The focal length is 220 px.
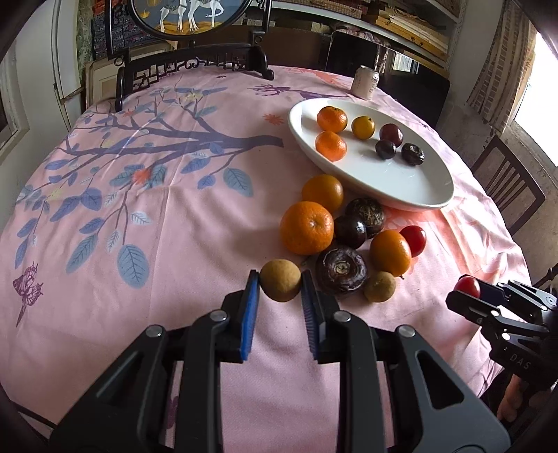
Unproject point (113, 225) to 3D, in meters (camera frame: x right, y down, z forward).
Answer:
(-0.153, 0.004, 0.156)

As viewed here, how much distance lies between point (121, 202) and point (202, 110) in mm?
207

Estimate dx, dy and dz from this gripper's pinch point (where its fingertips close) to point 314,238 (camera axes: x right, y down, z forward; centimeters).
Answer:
(2.5, -2.3, 1.6)

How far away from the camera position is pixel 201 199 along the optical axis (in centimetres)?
18.7

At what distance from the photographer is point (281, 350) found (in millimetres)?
121

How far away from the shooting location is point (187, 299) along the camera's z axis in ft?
0.434

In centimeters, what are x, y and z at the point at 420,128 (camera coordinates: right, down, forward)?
(34.7, -22.7, 40.8)

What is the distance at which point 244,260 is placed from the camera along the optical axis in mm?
159

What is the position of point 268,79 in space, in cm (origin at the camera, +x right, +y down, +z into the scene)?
(-2.6, -36.0, 46.2)

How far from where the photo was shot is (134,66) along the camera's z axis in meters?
0.301

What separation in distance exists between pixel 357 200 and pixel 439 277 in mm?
124

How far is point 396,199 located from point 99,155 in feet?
1.231

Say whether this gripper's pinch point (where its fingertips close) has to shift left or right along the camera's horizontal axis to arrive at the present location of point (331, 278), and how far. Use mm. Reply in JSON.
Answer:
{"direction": "right", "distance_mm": 37}

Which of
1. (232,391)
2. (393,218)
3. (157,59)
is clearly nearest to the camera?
(232,391)

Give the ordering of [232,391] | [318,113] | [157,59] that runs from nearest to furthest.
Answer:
[232,391] → [318,113] → [157,59]

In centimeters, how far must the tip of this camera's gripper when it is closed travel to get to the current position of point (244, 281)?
3.1

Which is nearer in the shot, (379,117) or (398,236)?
(398,236)

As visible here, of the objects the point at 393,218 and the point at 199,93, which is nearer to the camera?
the point at 393,218

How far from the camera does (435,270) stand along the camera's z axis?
0.176 m

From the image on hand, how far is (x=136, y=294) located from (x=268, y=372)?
107 mm

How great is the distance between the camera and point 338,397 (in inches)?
3.96

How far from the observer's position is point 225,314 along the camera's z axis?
7.7cm

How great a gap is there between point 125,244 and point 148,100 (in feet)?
1.163

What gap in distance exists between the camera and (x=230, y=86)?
0.383 m

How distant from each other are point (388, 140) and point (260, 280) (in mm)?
265

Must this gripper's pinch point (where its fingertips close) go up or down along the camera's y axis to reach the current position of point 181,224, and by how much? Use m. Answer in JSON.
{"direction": "up", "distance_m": 0.032}

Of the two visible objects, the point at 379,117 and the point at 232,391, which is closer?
the point at 232,391
